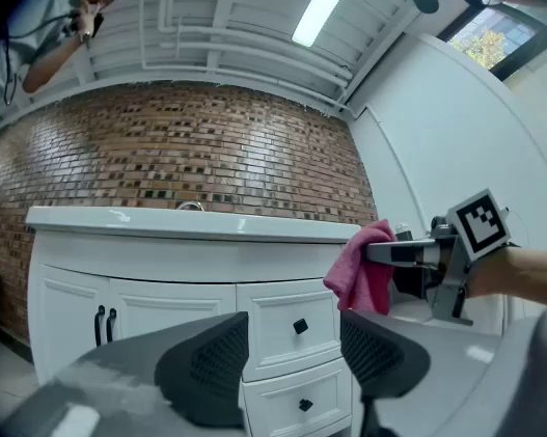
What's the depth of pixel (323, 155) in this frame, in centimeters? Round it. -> 129 cm
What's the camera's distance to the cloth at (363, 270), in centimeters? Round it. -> 20 cm
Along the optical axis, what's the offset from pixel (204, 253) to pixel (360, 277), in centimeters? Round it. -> -13 cm
